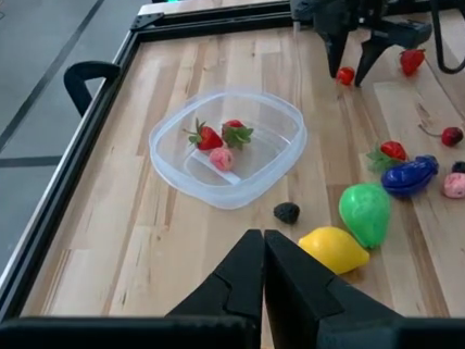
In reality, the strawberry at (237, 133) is 4.2 cm wide.
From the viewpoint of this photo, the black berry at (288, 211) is 38.1 cm away.
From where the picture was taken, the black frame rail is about 74.9 cm away.
